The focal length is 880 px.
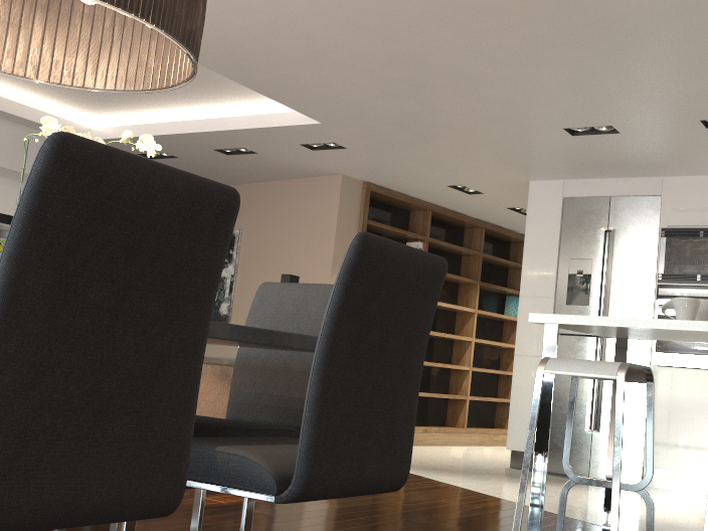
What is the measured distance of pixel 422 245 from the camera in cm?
913

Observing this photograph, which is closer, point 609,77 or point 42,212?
point 42,212

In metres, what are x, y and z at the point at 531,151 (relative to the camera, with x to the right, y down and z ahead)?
(1.37, -0.89, 6.74)

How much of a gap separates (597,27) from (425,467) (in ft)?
12.5

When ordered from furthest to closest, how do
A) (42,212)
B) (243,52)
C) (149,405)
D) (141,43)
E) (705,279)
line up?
(705,279)
(243,52)
(141,43)
(149,405)
(42,212)

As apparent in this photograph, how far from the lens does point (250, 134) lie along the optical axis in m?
7.36

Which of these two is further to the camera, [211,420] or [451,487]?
[451,487]

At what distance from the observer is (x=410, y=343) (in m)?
2.05

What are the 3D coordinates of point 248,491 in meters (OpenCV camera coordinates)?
(-0.21, 0.47, 1.87)

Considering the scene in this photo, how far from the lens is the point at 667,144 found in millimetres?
6071

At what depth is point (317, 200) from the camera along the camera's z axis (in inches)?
338

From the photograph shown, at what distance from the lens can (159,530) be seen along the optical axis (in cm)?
357

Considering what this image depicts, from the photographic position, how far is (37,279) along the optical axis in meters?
1.31

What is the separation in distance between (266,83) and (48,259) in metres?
4.84

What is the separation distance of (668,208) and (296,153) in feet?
10.5

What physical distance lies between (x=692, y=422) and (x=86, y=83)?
5341 millimetres

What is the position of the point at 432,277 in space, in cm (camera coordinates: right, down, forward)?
(18, 3, 207)

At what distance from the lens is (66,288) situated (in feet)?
4.41

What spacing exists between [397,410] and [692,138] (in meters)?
4.58

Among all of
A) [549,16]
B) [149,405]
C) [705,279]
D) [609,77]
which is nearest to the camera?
[149,405]

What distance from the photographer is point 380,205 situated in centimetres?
908

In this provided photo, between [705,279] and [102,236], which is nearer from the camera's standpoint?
[102,236]

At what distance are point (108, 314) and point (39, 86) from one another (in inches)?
261
